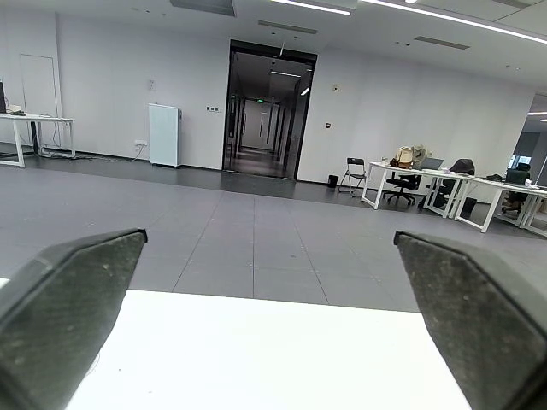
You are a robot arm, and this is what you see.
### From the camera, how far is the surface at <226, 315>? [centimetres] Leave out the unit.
37.1

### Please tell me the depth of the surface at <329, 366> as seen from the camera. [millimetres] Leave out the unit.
312

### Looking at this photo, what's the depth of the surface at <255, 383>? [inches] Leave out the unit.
10.9

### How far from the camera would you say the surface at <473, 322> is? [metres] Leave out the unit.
0.064

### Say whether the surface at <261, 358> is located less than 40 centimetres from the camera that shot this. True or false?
true

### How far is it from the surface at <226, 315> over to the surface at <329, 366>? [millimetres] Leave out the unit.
151

